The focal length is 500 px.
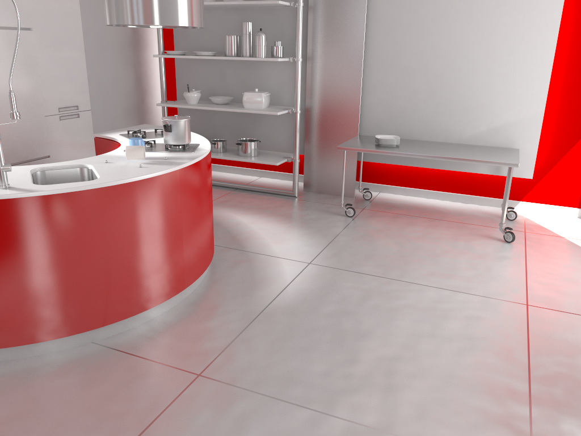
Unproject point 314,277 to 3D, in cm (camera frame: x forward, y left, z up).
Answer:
(355, -17, -42)

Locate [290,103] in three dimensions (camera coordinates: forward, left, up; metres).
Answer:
(5.51, 0.00, 1.26)

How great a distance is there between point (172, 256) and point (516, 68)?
353 cm

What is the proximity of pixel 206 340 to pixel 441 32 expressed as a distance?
3617 mm

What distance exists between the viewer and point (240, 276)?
3.56 metres

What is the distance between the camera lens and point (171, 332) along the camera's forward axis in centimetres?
284

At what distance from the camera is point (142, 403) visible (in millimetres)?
2277

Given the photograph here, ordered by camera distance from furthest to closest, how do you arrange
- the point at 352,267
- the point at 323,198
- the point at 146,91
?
1. the point at 146,91
2. the point at 323,198
3. the point at 352,267

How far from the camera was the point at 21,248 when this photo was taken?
2.39 metres

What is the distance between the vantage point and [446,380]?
248cm

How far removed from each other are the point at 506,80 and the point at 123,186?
365 centimetres

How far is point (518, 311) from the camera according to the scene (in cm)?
315

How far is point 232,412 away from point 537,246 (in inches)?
123

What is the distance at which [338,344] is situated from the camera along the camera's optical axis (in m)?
2.76

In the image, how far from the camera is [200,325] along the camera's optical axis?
292cm

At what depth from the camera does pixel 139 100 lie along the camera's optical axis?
6.05 meters

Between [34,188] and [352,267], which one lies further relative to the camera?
[352,267]

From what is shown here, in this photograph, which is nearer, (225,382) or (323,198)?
(225,382)

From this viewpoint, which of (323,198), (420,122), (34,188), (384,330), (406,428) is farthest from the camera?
(323,198)

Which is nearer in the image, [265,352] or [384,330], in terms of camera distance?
[265,352]

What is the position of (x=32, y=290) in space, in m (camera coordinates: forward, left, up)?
(2.46, 1.27, -0.36)

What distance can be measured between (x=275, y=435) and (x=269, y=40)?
434 centimetres

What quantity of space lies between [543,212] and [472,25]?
1.98 metres
